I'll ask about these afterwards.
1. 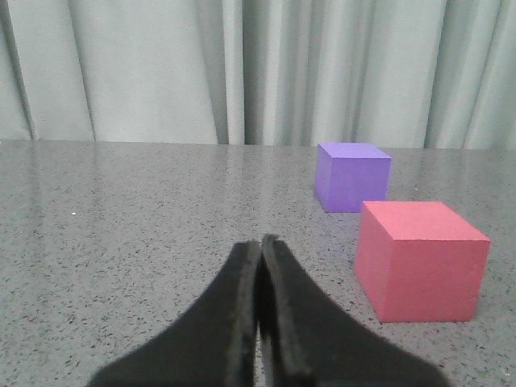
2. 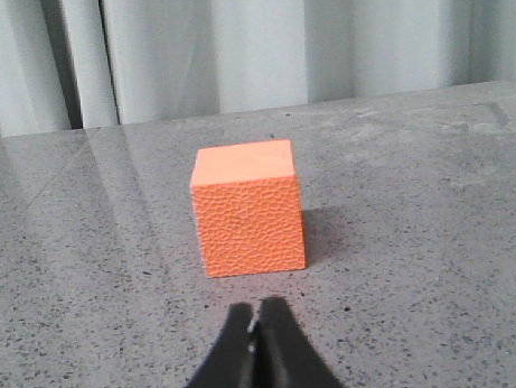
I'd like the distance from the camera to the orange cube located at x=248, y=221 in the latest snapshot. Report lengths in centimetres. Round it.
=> Approx. 31 cm.
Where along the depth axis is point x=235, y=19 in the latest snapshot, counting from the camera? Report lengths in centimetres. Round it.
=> Approx. 63 cm.
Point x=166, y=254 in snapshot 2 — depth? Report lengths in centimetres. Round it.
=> Approx. 36 cm.
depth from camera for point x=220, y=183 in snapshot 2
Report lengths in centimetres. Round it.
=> Approx. 30 cm.
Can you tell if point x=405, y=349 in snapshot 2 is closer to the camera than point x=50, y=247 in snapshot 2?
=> Yes.
